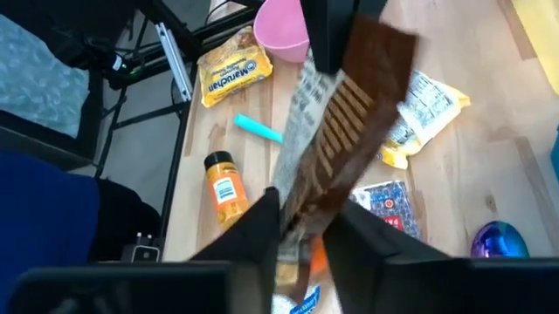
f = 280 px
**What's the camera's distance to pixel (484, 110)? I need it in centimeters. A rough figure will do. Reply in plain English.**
Pixel (484, 110) has a depth from the camera of 32 centimeters.

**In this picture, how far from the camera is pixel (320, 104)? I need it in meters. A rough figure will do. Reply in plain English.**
The depth of pixel (320, 104) is 0.10 meters.

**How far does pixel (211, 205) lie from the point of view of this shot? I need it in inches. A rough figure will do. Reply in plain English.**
In this image, the depth of pixel (211, 205) is roughly 18 inches.

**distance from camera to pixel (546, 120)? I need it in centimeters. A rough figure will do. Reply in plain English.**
Pixel (546, 120) lies at roughly 29 centimeters from the camera.

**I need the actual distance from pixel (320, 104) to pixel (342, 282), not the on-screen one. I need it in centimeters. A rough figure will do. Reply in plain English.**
Pixel (320, 104) and pixel (342, 282) are 6 centimeters apart.

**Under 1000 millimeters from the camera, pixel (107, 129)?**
no

